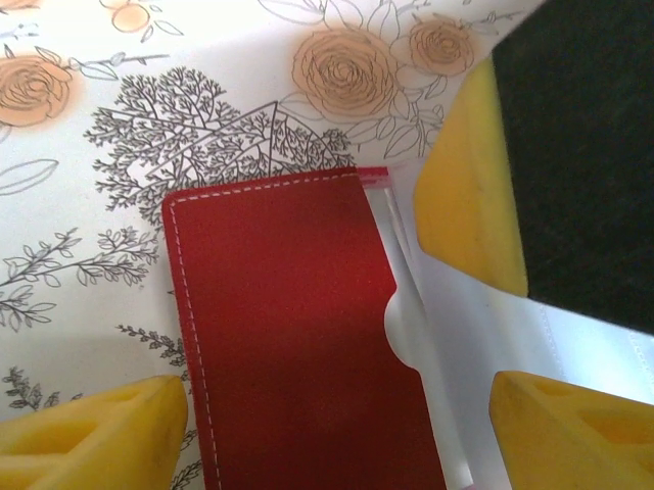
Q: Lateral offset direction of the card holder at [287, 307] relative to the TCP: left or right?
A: Left for the card holder at [287, 307].
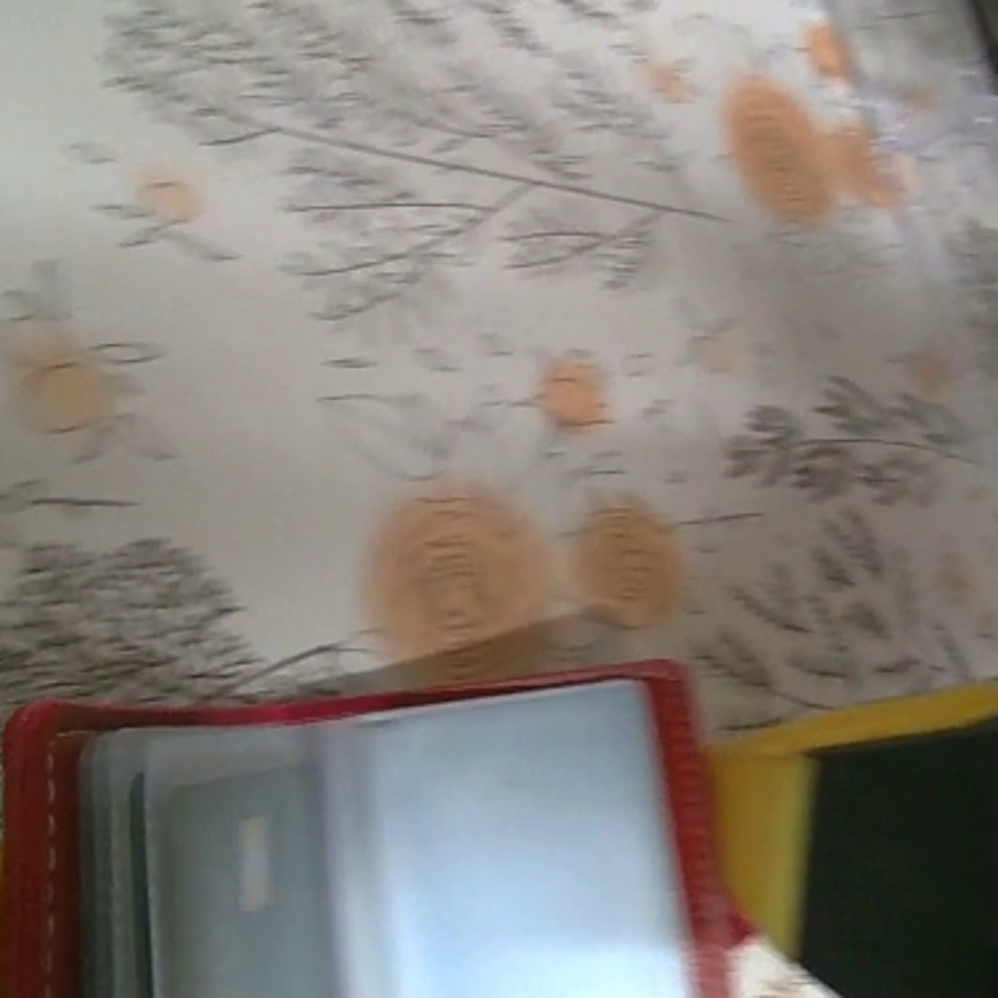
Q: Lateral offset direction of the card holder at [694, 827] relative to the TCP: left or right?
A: Right for the card holder at [694, 827].
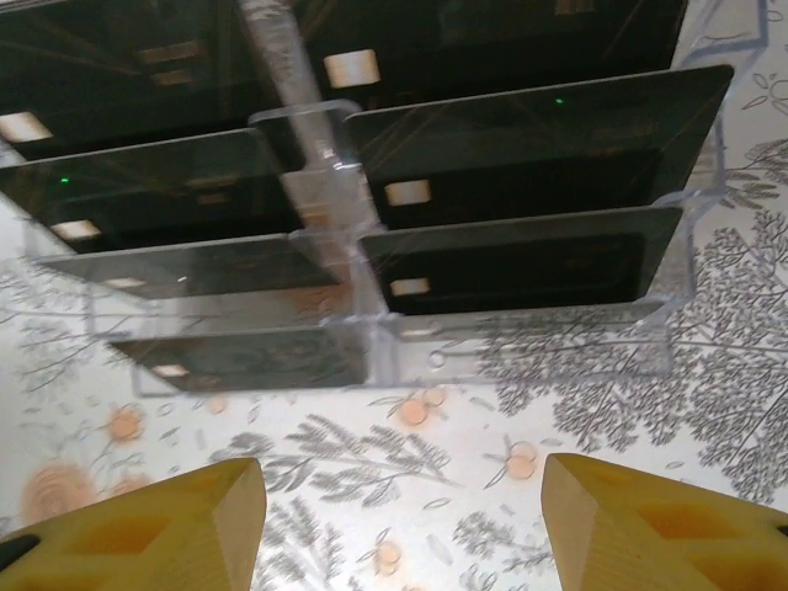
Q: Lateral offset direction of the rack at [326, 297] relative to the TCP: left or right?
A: Left for the rack at [326, 297].
